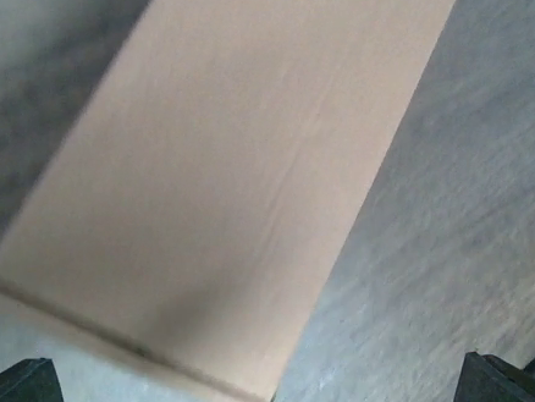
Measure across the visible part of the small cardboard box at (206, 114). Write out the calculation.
Actual size ≈ 9.0 cm
Opposite edges: (109, 69), (368, 189)
Apparent size = √((368 - 109)² + (189 - 69)²) = 285 px
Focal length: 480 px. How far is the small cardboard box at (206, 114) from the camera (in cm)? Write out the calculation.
Depth = focal length × actual size / apparent size = 480 × 9.0 / 285 = 15.2 cm
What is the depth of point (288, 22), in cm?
15.3
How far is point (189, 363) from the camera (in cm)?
13.8
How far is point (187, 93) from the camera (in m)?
0.141
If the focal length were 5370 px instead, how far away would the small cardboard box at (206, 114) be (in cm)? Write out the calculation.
Depth = focal length × actual size / apparent size = 5370 × 9.0 / 285 = 169.6 cm
